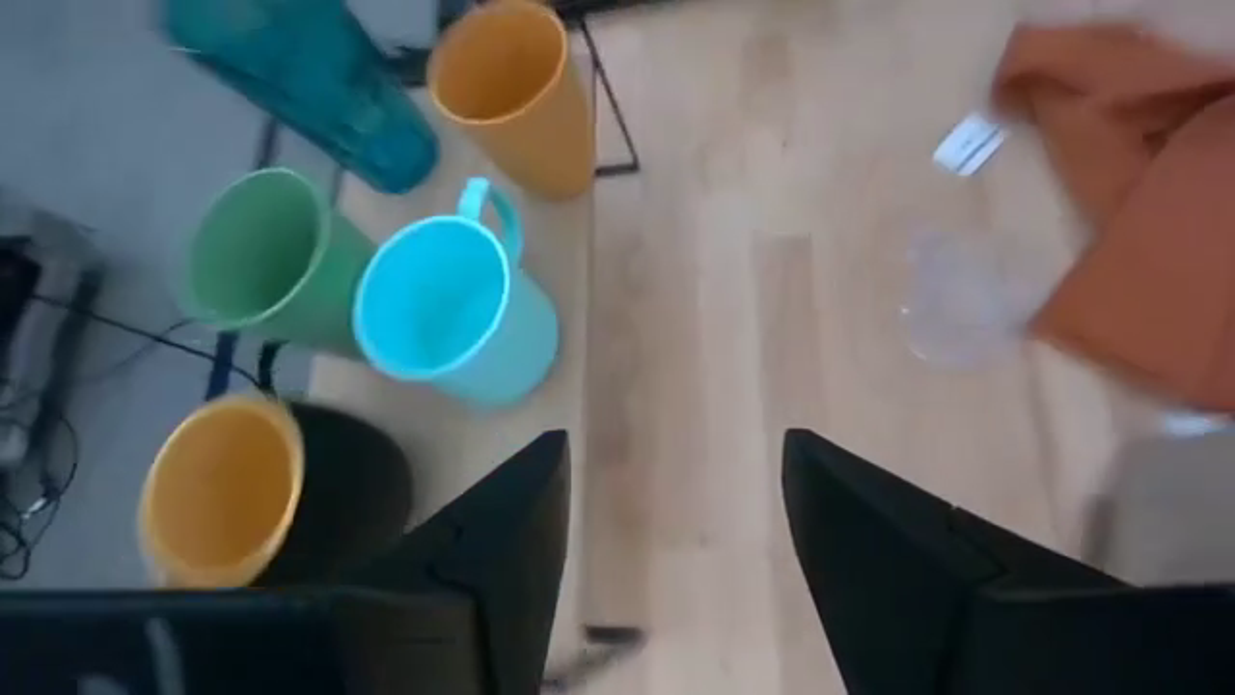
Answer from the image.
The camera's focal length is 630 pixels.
Input: Ignore everything else; how wide is the light blue mug seen at x=452, y=319? No need to be exact.
Output: 8 centimeters.
Input: To grasp the cup seen at x=280, y=253, what opening width is needed? No need to be exact.
Output: 8 centimeters.
